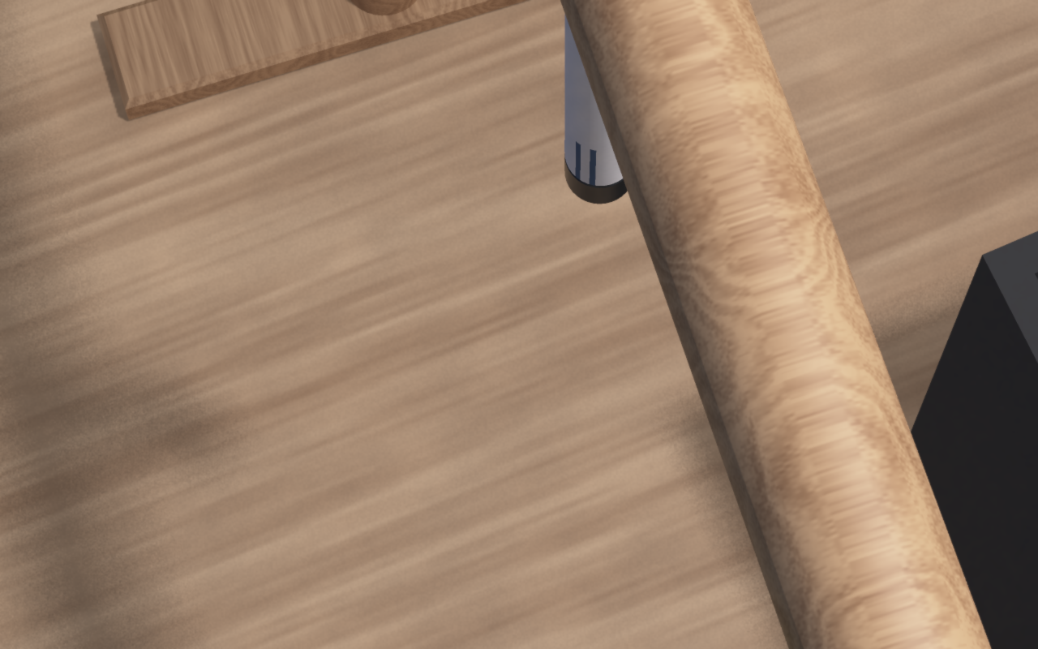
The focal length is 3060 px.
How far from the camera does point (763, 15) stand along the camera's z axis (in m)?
0.87

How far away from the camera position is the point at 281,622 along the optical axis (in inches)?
32.10

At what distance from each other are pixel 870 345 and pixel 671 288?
0.03 metres

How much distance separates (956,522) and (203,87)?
254 mm

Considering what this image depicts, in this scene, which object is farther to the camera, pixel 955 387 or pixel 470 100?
pixel 470 100

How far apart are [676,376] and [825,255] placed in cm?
45.6

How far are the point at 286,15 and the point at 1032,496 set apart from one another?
0.29 meters

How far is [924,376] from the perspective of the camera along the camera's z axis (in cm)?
83.4

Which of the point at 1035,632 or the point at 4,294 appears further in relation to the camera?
the point at 4,294

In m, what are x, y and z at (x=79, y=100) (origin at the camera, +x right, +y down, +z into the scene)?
(-0.124, -0.063, 0.861)

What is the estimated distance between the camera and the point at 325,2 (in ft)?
2.81

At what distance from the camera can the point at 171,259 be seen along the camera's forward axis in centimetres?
84.7

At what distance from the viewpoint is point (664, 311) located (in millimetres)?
840

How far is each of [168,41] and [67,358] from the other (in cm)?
9.3

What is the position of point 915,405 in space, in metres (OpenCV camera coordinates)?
(0.108, 0.022, 0.831)

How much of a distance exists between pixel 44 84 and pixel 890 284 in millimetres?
244

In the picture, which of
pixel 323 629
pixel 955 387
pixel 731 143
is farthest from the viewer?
pixel 323 629

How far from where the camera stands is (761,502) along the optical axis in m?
0.37

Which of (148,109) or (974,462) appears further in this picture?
(148,109)

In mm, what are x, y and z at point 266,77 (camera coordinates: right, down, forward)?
(-71, -69, 860)

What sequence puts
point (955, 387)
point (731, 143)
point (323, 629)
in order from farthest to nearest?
point (323, 629) > point (955, 387) > point (731, 143)

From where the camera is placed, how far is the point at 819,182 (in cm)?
85.1

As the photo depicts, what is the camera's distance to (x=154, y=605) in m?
0.82
